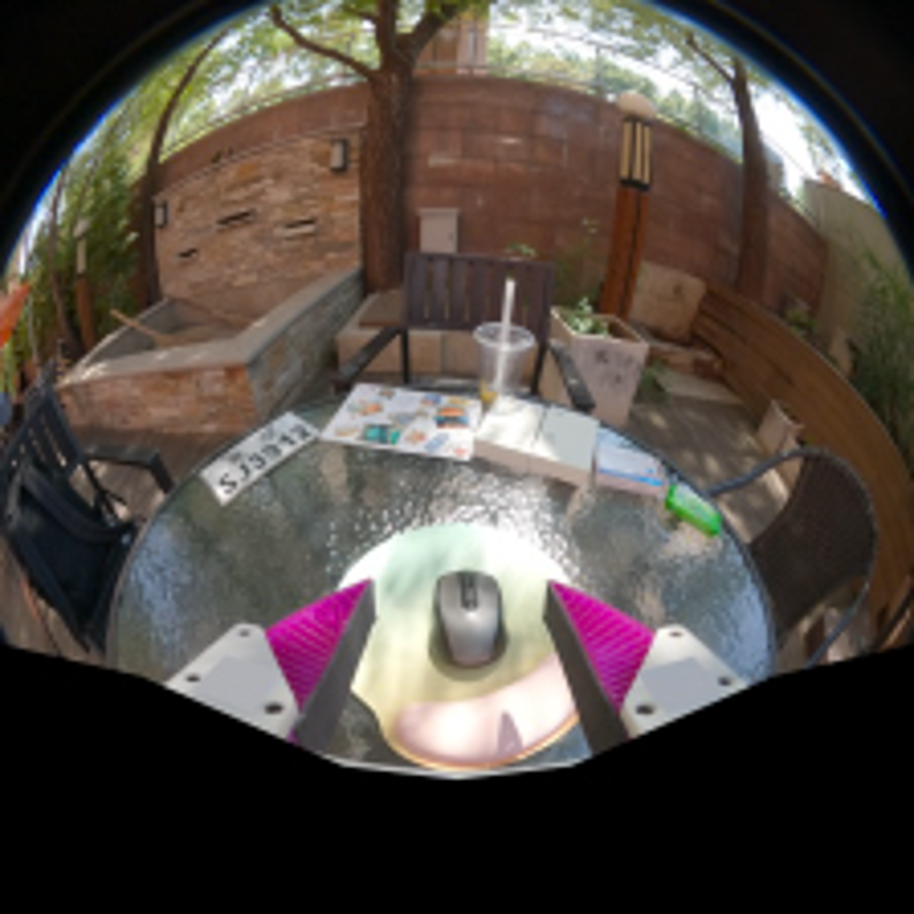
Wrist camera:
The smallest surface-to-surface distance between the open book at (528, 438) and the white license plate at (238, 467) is 223 millimetres.
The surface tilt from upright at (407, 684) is 89°.
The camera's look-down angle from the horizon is 41°.
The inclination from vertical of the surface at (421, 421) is 89°.
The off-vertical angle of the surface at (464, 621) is 88°.
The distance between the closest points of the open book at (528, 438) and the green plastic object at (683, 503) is 107 millimetres.
